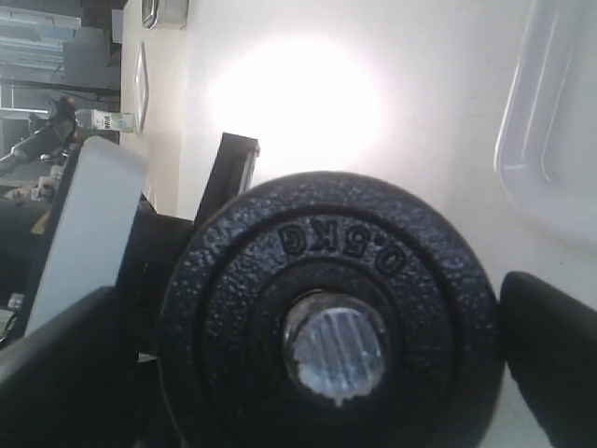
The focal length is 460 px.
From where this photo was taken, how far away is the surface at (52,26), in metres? Close to 2.391 m.
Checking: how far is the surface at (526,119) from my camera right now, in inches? Depth: 8.6 in.
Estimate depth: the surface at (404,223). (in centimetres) The depth is 9.6 cm.
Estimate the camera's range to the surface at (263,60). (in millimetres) 488 mm, roughly.
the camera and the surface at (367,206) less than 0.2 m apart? Yes.
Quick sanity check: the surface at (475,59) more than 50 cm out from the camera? No.
